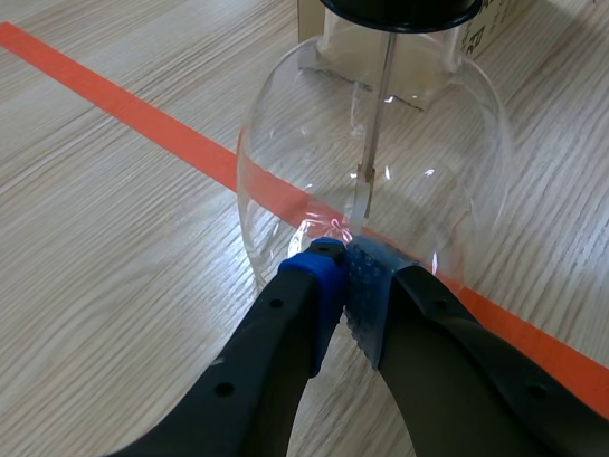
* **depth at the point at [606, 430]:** 2.7 inches
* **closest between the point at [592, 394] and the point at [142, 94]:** The point at [592, 394]
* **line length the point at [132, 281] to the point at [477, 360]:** 6.0 inches
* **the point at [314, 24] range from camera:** 11.0 inches
